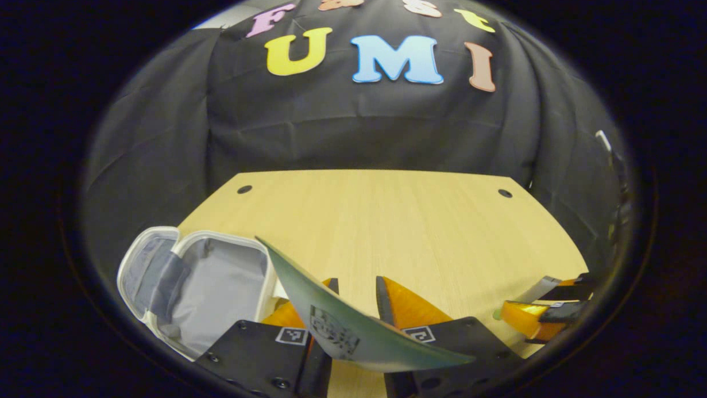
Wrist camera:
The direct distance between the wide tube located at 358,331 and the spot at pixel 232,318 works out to 0.302 m.
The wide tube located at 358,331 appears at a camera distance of 0.049 m.
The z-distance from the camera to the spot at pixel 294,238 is 0.392 m.
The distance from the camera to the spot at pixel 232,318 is 0.191 m.
